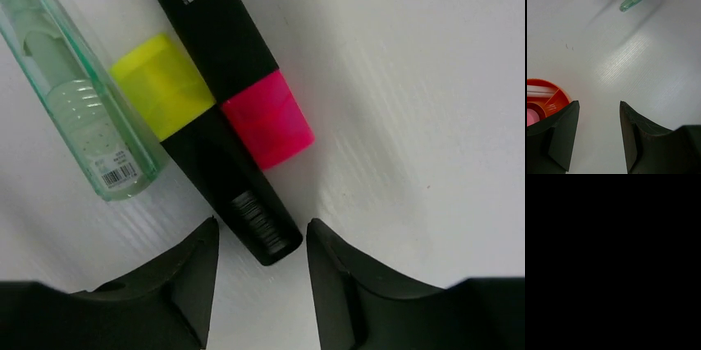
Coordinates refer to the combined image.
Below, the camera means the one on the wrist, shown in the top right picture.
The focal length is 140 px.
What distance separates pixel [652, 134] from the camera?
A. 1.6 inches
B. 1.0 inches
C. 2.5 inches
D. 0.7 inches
C.
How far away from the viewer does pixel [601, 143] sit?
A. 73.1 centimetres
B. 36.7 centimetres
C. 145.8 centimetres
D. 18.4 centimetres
B.
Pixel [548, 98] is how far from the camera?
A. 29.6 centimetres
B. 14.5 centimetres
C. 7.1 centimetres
A.
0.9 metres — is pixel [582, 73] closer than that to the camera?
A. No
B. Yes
B.
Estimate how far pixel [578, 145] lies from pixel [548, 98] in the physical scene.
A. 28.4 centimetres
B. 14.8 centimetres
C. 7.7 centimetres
B.
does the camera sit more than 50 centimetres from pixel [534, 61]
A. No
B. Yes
A.
